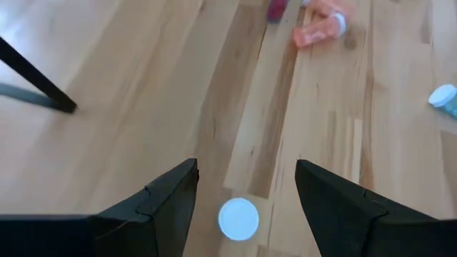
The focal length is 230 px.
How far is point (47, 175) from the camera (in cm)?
20.5
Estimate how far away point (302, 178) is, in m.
0.099
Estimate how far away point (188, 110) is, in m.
0.242
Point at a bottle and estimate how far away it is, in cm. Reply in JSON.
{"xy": [327, 28], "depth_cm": 28.5}
